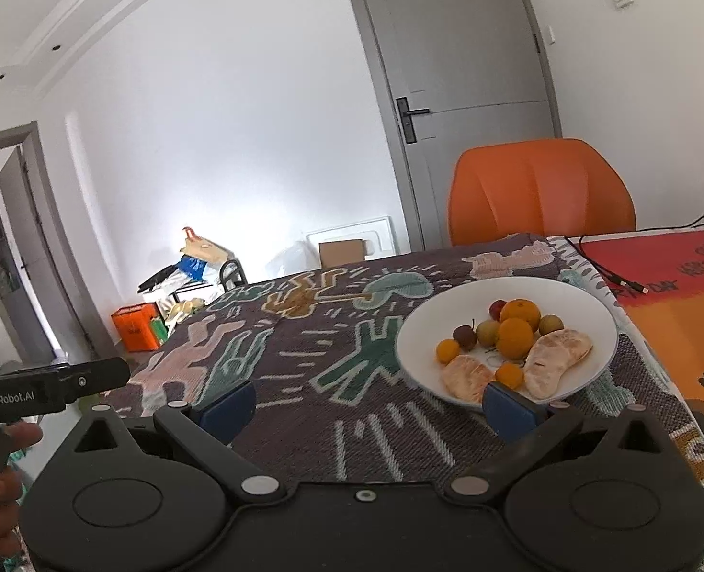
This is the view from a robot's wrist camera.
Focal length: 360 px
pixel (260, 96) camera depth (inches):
65.6
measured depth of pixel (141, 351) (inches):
92.7
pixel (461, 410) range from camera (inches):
10.5
